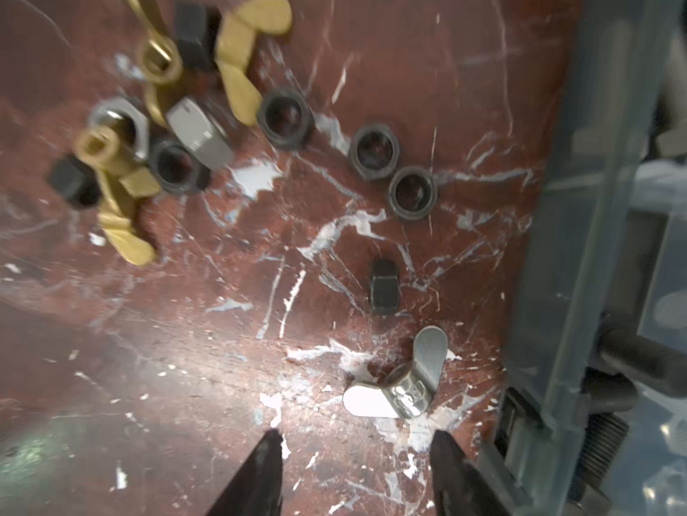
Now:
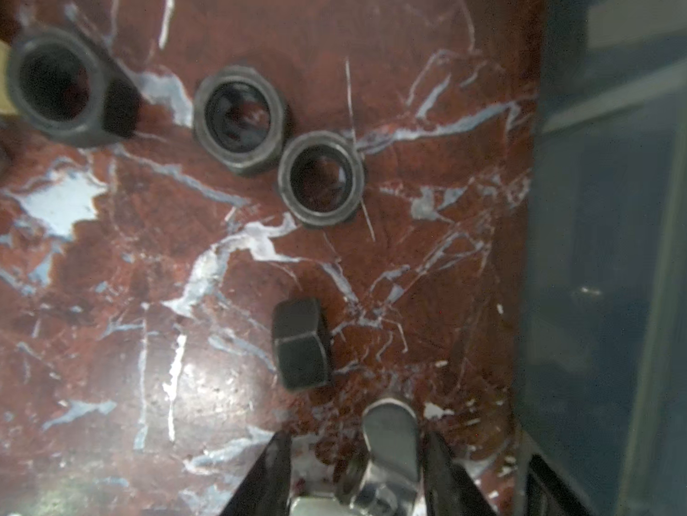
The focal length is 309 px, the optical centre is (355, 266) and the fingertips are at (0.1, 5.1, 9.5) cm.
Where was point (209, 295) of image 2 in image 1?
[325, 249]
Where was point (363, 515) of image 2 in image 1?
[398, 401]
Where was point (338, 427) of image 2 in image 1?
[386, 352]
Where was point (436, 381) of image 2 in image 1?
[454, 335]
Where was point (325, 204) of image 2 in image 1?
[408, 207]
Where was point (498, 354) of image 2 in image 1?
[496, 326]
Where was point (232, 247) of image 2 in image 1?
[346, 223]
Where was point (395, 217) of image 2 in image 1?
[447, 224]
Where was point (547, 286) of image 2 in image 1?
[535, 287]
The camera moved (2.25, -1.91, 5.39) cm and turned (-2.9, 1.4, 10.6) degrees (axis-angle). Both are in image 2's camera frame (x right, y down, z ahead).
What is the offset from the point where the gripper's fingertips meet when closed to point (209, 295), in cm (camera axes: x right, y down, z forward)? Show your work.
Match in image 1: (325, 249)
Lens distortion: small
Corrected for the turn = (325, 249) rotated by (2.9, -1.4, -10.6) degrees = (313, 240)
Shift in x = 313 - 209 = 104 px
Pixels from centre = 313 - 355 = -42 px
Depth = (focal length * move right - pixels from centre * move ahead) / shift = (309 * 2.25 - (-42) * 5.39) / 104 = (695.25 - (-226.38)) / 104 = 921.63 / 104 = 8.9 cm
Right of the camera = (x - centre x) * depth / focal length = (209 - 355) * 8.9 / 309 = -4.2 cm
Down from the camera = (y - centre y) * depth / focal length = (295 - 266) * 8.9 / 309 = 0.8 cm
From the fingertips = (right, down, depth) - fingertips = (-4.2, 0.8, 8.9) - (0.1, 5.1, 9.5) = (-4.3, -4.3, -0.6) cm
Would the fingertips close on that exact spot? no
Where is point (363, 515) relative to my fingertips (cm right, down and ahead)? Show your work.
Match in image 1: (398, 401)
Lens distortion: small
Corrected for the turn = (398, 401) rotated by (2.9, -1.4, -10.6) degrees = (412, 373)
Shift in y = 373 - 515 = -142 px
Pixels from centre = 373 - 266 = 107 px
Depth = (focal length * move down - pixels from centre * move ahead) / shift = (309 * (-1.91) - 107 * 5.39) / (-142) = (-590.19 - 576.73) / (-142) = -1166.92 / (-142) = 8.2 cm
Right of the camera: about 0.2 cm
Down from the camera: about 6.2 cm
From the fingertips = (right, down, depth) - fingertips = (0.2, 6.2, 8.2) - (0.1, 5.1, 9.5) = (0.1, 1.1, -1.3) cm
Would the fingertips close on that exact spot? yes
